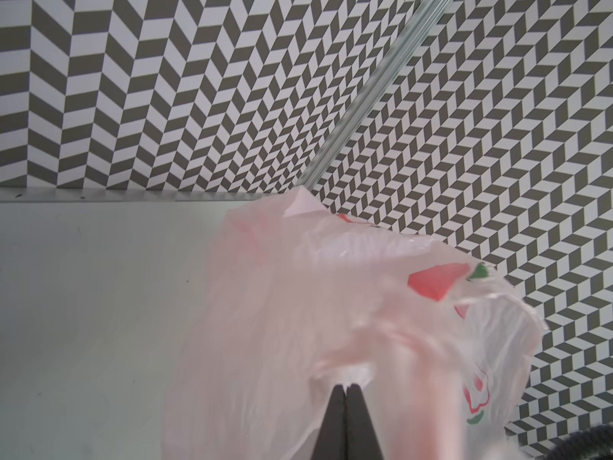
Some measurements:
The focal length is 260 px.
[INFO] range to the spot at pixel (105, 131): 13.4 in.
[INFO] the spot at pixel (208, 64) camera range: 13.7 in.
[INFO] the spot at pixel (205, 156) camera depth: 17.7 in.
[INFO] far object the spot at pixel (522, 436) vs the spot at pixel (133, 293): The spot at pixel (522, 436).
